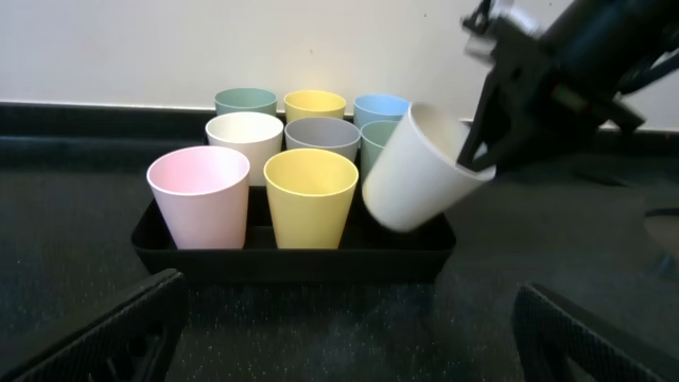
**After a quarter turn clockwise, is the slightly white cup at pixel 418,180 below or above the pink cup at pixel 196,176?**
below

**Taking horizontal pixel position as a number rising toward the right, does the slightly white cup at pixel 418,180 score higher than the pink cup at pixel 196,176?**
yes

